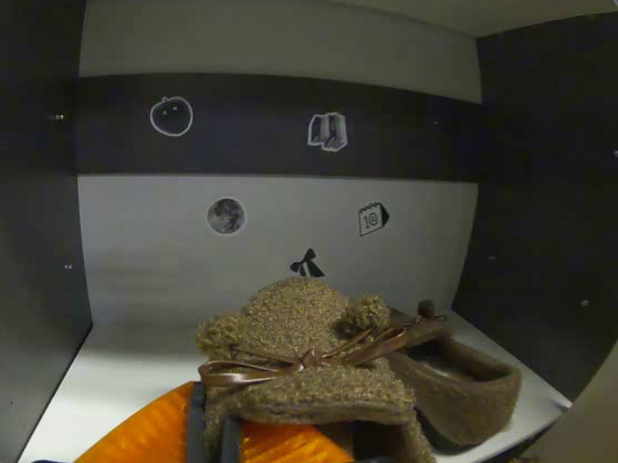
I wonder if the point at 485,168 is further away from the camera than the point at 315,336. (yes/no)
Yes
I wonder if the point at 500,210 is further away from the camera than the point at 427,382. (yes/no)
Yes
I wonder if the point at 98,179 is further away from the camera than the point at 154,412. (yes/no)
Yes
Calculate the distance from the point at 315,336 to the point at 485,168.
15.8 inches
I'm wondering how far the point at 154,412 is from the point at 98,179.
12.4 inches
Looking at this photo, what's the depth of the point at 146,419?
3.8 inches
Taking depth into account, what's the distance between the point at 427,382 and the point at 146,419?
8.4 inches
